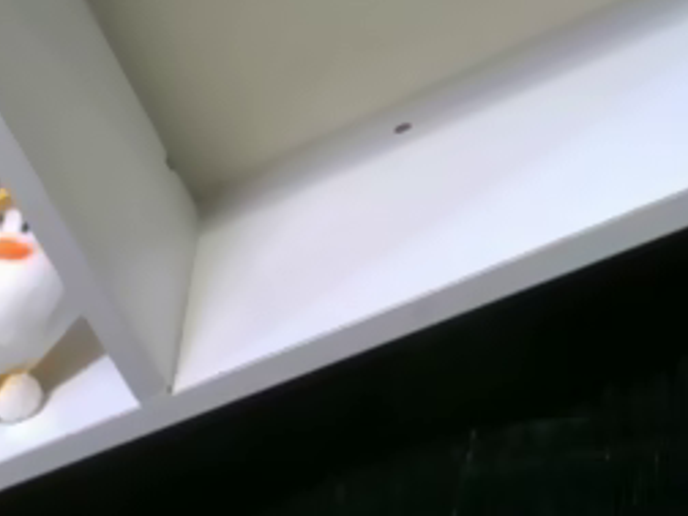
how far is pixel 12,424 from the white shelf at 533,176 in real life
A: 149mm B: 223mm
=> B
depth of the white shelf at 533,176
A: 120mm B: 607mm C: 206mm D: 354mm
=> D
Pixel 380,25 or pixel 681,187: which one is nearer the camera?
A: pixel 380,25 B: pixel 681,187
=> B
